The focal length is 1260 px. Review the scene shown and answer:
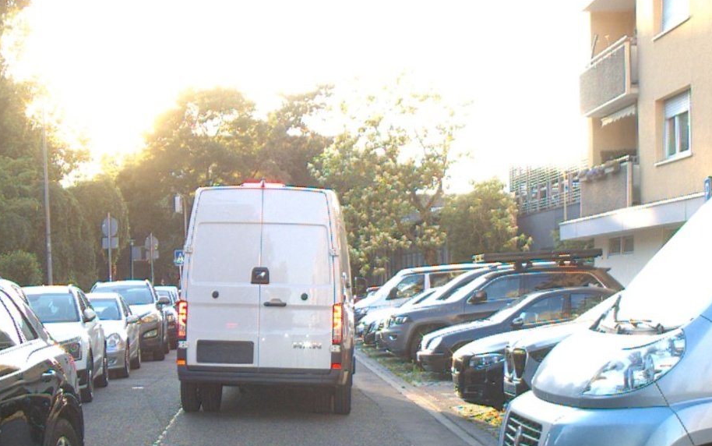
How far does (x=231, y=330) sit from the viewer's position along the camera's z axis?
14087 mm

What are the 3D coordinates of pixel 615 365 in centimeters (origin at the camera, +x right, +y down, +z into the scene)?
(135, 71, 663)

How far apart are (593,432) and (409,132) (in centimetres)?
6391

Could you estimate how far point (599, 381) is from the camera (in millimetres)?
6576

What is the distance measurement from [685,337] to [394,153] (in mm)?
60140

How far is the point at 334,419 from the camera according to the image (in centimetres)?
1433

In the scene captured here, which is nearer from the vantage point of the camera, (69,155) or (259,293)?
(259,293)

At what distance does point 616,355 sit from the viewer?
21.8ft

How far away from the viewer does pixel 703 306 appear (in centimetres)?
656

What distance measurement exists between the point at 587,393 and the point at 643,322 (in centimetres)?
70

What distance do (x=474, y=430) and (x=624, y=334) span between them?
690 cm

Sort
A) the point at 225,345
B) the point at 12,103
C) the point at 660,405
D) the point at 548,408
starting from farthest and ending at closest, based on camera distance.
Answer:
the point at 12,103, the point at 225,345, the point at 548,408, the point at 660,405

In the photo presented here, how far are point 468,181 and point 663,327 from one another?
63639mm

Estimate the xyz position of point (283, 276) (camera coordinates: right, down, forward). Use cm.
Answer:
(-81, 57, 1418)

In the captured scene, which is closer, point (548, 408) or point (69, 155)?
point (548, 408)

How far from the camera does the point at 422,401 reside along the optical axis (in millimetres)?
17506

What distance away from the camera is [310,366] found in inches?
554

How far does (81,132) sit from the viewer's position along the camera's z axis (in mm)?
78989

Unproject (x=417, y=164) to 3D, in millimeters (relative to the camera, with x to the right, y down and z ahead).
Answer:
(3288, -2961, 68146)

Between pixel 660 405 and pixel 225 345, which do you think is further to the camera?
pixel 225 345

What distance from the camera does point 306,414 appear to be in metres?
14.9

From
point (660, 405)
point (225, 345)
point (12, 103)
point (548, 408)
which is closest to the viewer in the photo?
point (660, 405)

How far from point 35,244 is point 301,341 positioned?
35.2 meters
